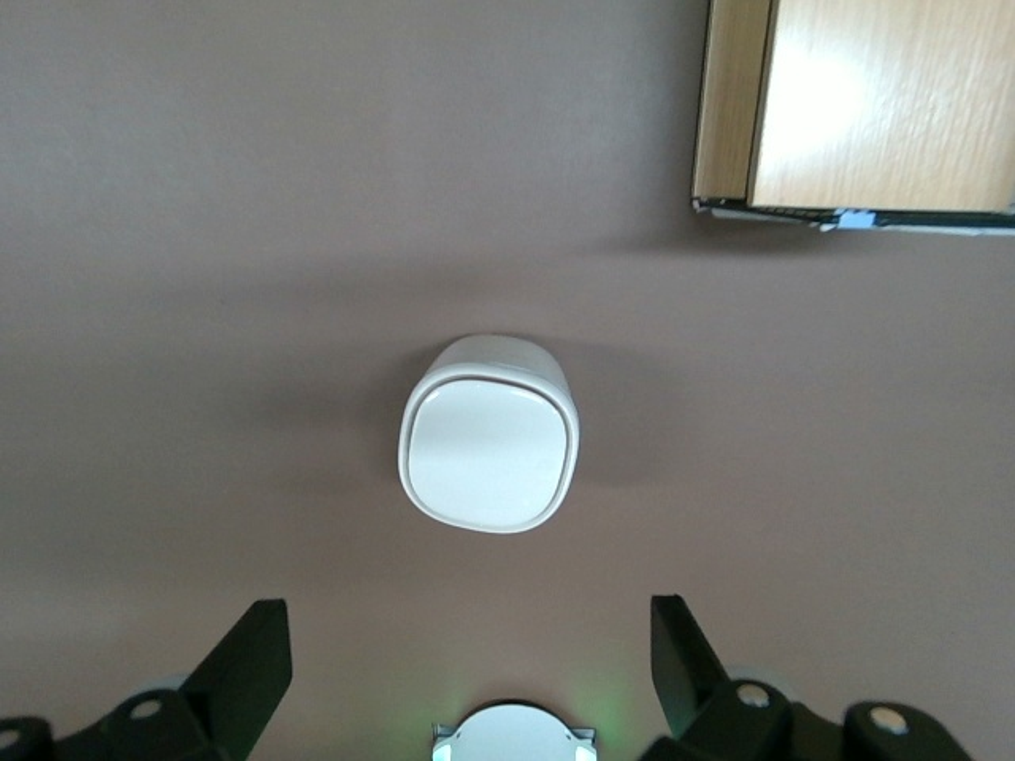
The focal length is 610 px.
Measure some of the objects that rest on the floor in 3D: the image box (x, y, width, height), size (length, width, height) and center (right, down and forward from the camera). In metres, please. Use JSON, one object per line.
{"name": "white plastic container", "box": [398, 336, 181, 197], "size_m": [0.130, 0.129, 0.135], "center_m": [-0.011, 0.032, 0.519]}

